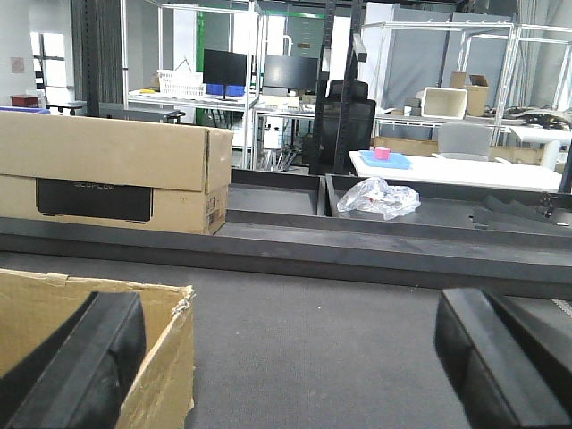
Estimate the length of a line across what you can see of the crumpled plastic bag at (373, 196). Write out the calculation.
True size ≈ 28.1 cm
Endpoints: (346, 192), (419, 205)
Size in the image = √((419 - 346)² + (205 - 192)²) = 74 px
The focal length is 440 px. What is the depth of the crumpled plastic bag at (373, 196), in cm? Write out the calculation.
Depth = focal length × true size / size in the image = 440 × 28.1 / 74 = 167.1 cm
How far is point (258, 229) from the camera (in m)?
1.129
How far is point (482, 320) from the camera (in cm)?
8.9
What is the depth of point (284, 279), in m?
0.929
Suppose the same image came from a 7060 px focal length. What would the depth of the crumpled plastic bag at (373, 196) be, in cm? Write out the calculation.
Depth = focal length × true size / size in the image = 7060 × 28.1 / 74 = 2680.9 cm
